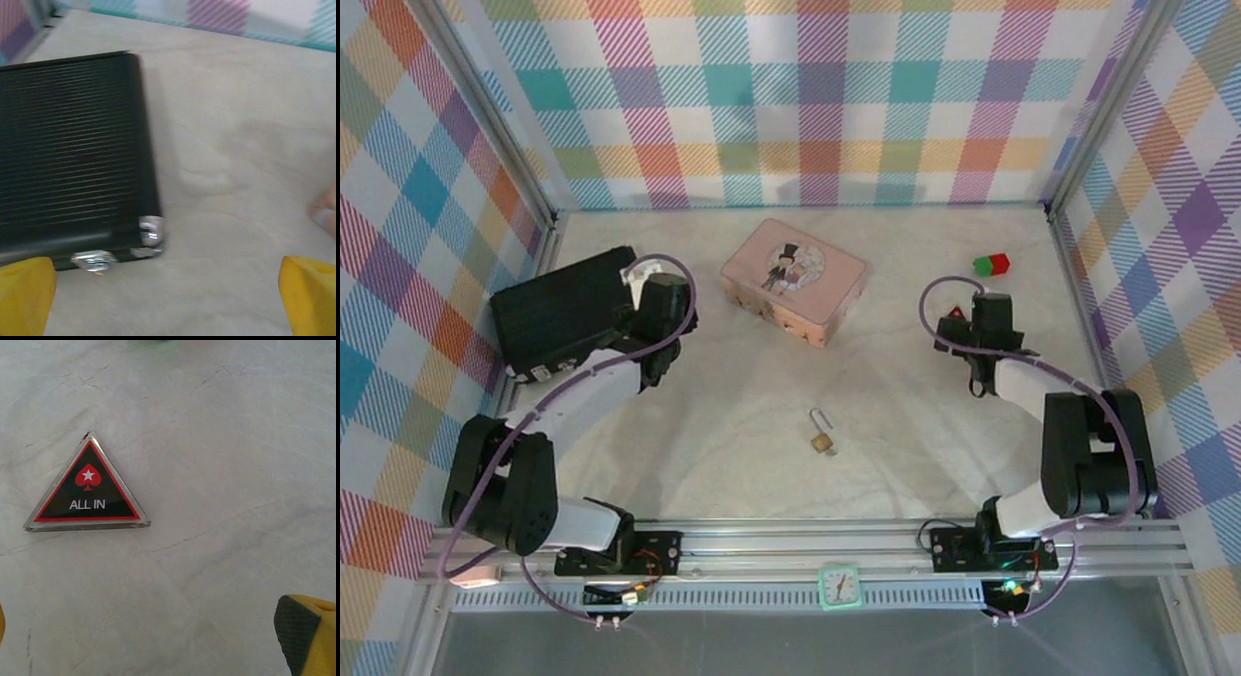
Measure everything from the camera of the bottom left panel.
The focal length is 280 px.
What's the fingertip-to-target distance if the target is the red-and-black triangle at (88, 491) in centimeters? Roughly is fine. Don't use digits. Eight centimetres
